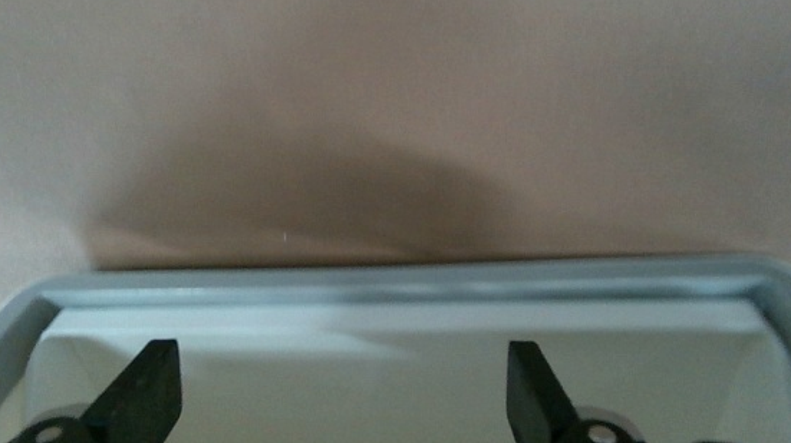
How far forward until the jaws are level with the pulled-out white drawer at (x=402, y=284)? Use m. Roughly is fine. 0.03 m
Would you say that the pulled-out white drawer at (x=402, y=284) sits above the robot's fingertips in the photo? Yes
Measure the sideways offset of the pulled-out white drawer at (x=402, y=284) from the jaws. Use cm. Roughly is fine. Right by 2 cm
